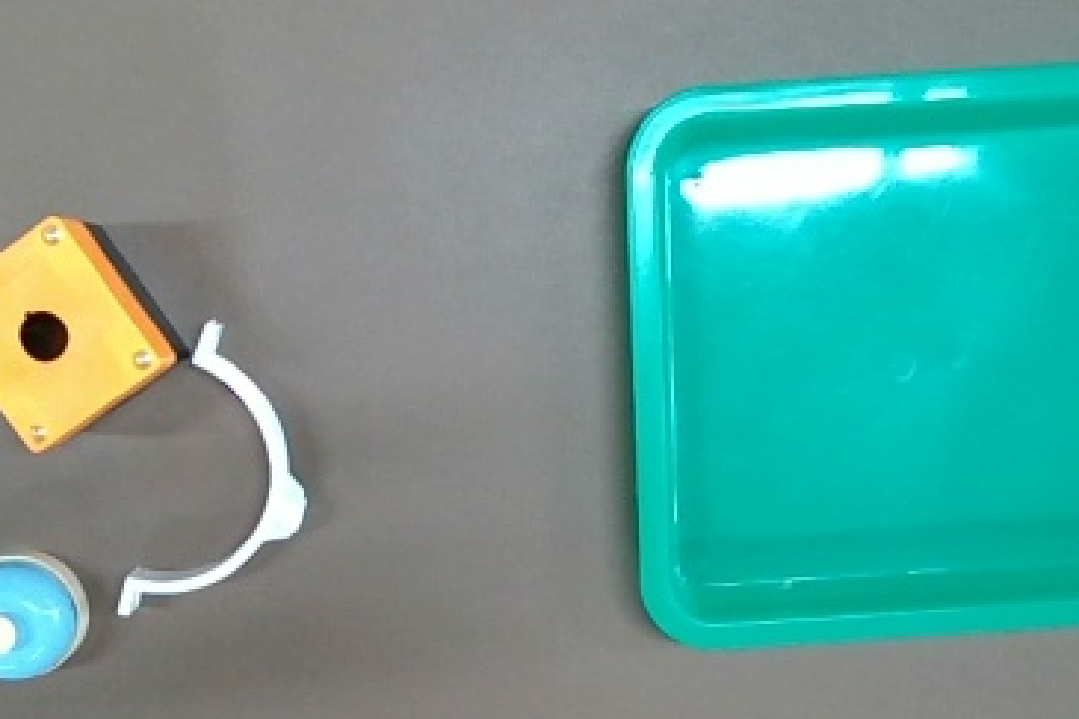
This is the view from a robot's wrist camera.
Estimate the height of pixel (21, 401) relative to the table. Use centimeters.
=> 6.1 centimeters
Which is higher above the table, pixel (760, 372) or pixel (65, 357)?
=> pixel (65, 357)
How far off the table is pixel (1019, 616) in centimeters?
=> 2.4 centimeters
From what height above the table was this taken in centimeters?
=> 56.4 centimeters
